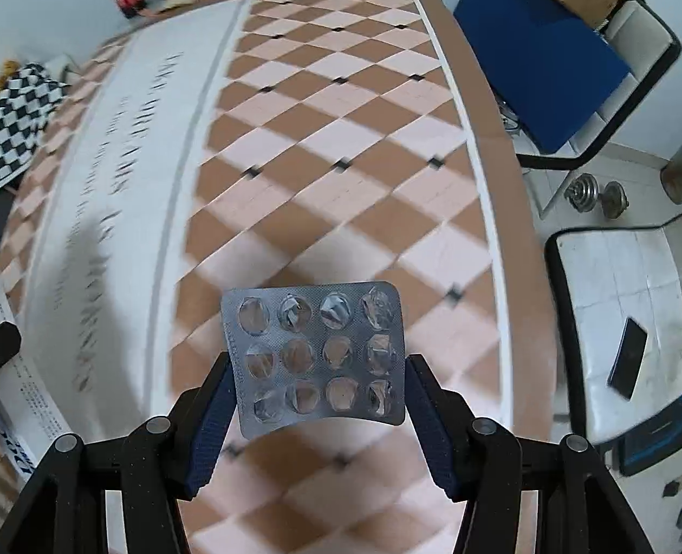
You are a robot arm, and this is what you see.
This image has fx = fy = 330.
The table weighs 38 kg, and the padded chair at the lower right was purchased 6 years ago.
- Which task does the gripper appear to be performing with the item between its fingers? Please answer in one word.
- Holding
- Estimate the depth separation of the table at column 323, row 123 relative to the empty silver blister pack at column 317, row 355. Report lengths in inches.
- 7.6 inches
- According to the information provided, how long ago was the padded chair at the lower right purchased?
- 6 years ago
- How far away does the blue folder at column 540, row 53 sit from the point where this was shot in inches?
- 19.2 inches
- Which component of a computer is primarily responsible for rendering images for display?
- The graphics processing unit (GPU)
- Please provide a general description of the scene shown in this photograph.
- A black two-fingered gripper is positioned above a long table whose covering has a brown, pink and white diamond pattern. White padded chairs stand to the right of the table, with various items resting on them. The surroundings appear to be an indoor room with a pale floor.
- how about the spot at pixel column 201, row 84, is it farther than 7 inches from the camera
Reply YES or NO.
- YES
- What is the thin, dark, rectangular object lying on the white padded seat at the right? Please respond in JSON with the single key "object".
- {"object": "smartphone"}
